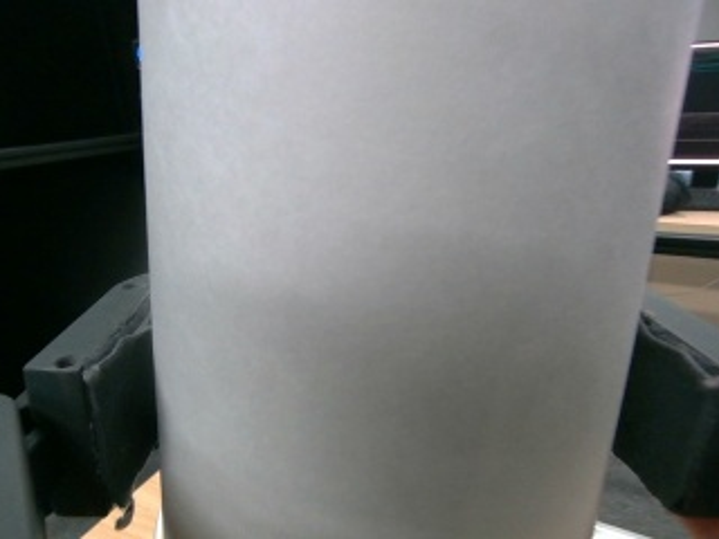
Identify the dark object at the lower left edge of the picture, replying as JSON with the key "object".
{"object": "black gripper finger"}
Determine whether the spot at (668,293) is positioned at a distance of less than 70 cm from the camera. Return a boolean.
False
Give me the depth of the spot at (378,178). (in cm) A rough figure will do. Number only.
5
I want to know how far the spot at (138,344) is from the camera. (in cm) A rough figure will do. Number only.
7
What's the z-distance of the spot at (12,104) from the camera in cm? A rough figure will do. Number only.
96
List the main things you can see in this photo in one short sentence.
A plain grey-white cup-like object is held between two black gripper fingers, with a dark, cluttered background behind.
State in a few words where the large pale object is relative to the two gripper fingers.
Between the two fingers
